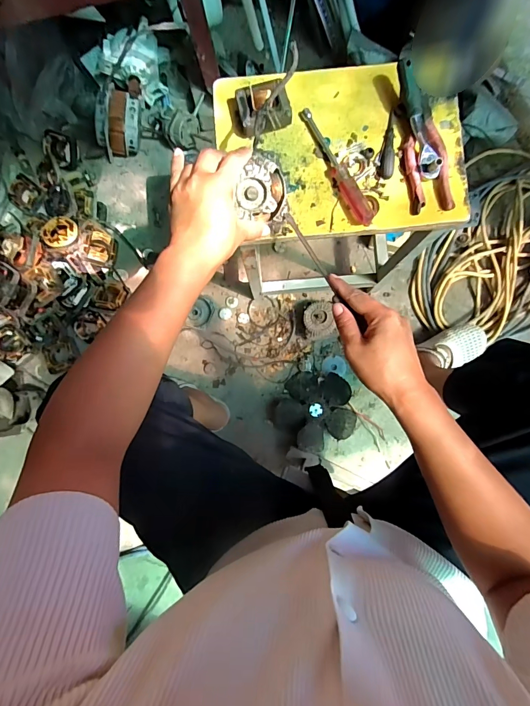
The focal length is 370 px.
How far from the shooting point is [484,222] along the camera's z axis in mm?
911

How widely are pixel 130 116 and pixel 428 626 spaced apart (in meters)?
1.047

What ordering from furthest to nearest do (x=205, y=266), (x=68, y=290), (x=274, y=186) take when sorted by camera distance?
(x=68, y=290) > (x=274, y=186) > (x=205, y=266)

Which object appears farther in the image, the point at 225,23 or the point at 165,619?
the point at 225,23

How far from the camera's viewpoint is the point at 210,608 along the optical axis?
0.252m

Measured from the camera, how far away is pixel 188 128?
2.984 ft

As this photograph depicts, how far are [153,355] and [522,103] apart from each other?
119.1 cm

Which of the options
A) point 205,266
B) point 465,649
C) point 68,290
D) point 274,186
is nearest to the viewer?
point 465,649

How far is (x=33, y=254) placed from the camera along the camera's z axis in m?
0.851

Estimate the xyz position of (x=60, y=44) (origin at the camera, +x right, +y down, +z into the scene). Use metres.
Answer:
(-0.493, -0.743, 0.886)

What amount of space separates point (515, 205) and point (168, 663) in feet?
3.547

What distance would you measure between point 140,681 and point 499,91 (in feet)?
4.356

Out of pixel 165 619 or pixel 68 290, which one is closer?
pixel 165 619

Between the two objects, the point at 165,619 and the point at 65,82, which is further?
the point at 65,82

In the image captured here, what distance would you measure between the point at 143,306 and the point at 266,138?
328mm

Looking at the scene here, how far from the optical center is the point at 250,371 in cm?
91.8

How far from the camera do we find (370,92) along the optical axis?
507 millimetres

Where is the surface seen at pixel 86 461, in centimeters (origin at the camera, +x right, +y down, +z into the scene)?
(-14.8, 9.0, 30.4)

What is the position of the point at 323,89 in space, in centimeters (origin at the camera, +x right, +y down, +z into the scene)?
(8.2, -36.5, 50.9)

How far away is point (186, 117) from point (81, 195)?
32.2cm

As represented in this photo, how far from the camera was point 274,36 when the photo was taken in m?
0.837

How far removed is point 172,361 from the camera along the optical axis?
920 mm

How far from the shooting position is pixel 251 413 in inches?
35.82
